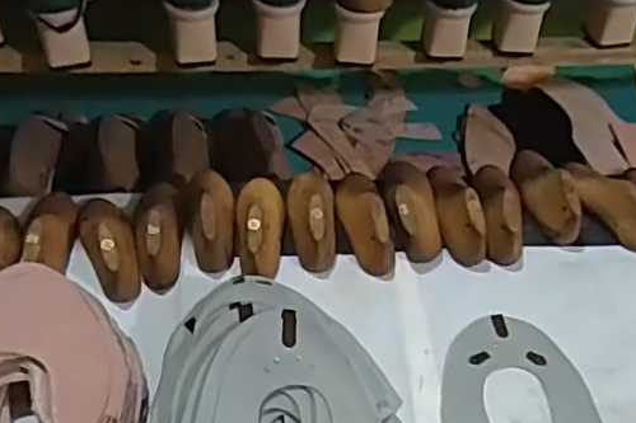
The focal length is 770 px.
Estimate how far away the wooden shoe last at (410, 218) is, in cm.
83.3
